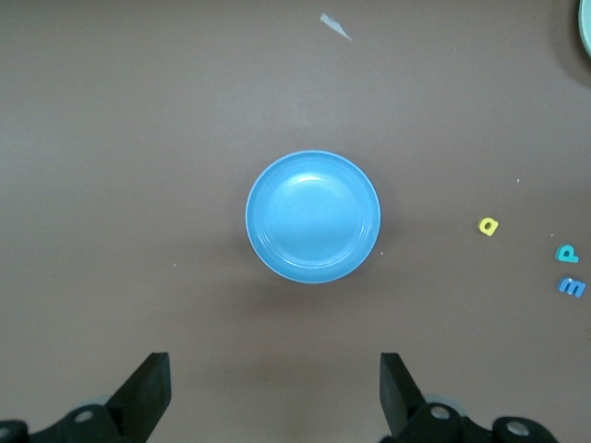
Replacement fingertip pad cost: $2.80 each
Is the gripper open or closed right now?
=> It's open, with a wide gap between the two fingers.
Tell me how far into the scene the blue plate near <313, 217> sits, measured from the camera. Measure in mm. Tell me briefly.
=> Roughly 546 mm.
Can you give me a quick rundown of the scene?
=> A round blue plate sits on a plain grey-brown surface, with a few small colourful letter-shaped pieces off to the right. Part of a light teal round object shows in the top right corner, and a small pale scrap lies near the top. Two dark gripper fingers come in from the bottom edge.
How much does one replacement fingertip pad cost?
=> One replacement fingertip pad costs $2.80.
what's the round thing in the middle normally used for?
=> Serving or holding food
